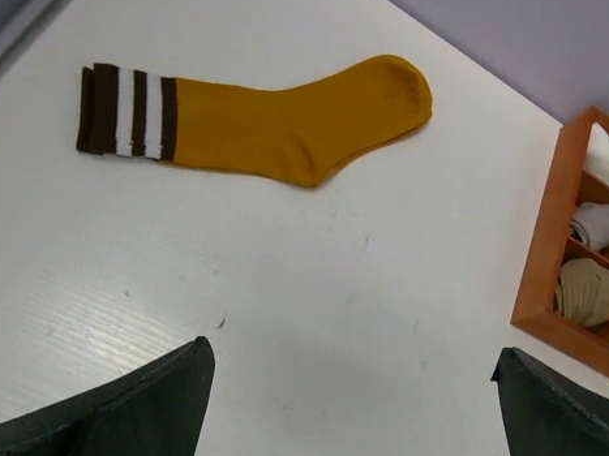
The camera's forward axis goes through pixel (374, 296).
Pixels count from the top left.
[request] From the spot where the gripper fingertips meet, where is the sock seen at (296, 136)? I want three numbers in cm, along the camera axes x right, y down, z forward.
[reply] [-6.2, -15.7, 29.4]
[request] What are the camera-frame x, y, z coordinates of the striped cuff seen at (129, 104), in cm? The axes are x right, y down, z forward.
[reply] [-18.9, -14.8, 39.0]
